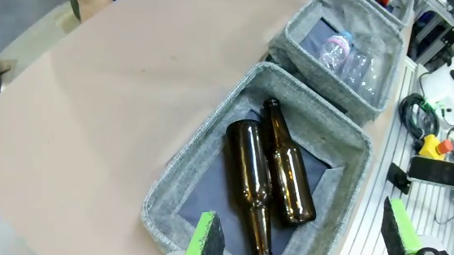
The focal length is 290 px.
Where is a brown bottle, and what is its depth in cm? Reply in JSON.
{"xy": [291, 191], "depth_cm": 38.9}
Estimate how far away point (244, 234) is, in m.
0.388
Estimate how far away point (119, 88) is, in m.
0.433
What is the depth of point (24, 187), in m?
0.323
